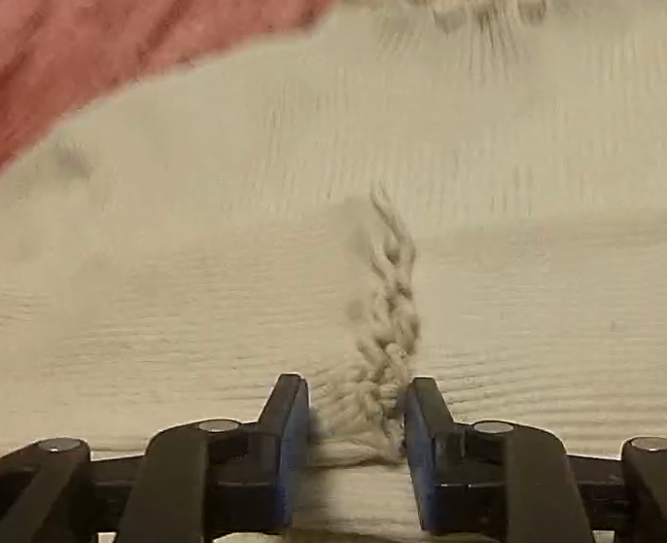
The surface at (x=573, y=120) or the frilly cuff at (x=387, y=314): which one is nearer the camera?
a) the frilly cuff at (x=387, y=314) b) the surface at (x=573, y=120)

a

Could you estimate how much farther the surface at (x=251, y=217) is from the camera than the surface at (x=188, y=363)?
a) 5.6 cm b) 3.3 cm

a

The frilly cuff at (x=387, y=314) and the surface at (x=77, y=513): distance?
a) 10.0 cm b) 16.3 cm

a

